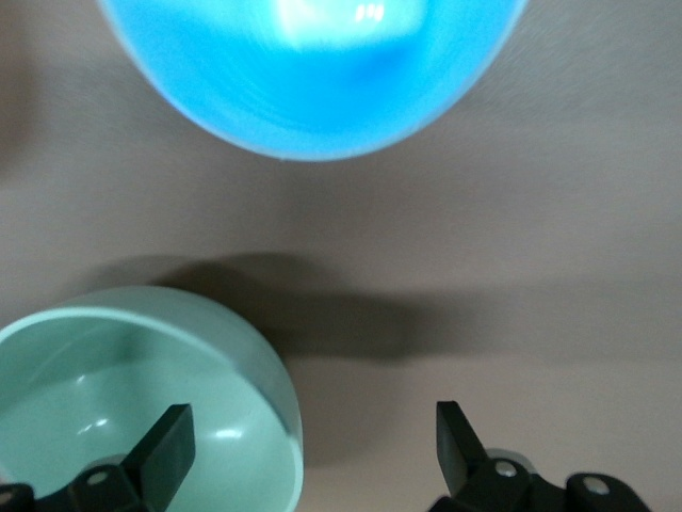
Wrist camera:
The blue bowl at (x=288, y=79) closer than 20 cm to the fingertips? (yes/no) yes
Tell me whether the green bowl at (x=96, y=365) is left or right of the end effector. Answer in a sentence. To bring the tool in line with the green bowl at (x=96, y=365), nudge it left.
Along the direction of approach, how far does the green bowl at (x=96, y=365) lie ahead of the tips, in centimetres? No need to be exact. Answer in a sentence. Along the tool axis, the green bowl at (x=96, y=365) sits beyond the tool tip by 4 cm.
